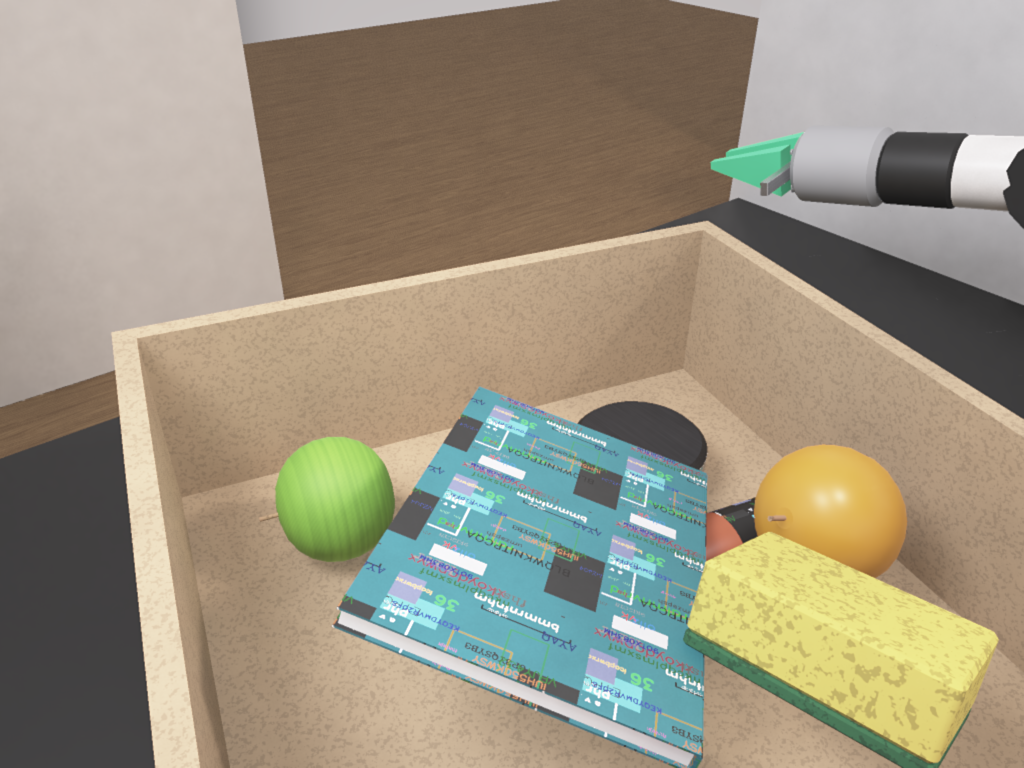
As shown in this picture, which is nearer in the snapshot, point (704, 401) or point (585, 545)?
point (585, 545)

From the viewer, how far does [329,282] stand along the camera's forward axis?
215.6 centimetres

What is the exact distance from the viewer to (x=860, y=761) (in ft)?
1.26

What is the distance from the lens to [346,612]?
0.30m

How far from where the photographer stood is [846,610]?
0.31 meters

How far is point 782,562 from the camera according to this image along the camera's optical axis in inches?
13.64

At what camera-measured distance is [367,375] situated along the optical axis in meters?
0.54

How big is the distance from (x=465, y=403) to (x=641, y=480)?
17.4 centimetres

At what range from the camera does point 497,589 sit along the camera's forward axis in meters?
0.34

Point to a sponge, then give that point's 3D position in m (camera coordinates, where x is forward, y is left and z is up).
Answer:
(842, 647), at (0.300, -0.119, -0.095)

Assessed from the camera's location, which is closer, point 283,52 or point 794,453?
point 794,453

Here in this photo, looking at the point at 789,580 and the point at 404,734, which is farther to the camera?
the point at 404,734

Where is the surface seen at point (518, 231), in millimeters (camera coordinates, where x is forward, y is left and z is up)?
(2432, -19, 444)

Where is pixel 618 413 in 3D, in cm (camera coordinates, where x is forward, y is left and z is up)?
(54.7, -7.0, -1.9)

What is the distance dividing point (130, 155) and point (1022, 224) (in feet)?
5.14

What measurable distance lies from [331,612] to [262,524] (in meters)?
0.09

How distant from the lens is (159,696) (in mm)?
275

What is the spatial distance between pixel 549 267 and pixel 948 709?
1.154 ft
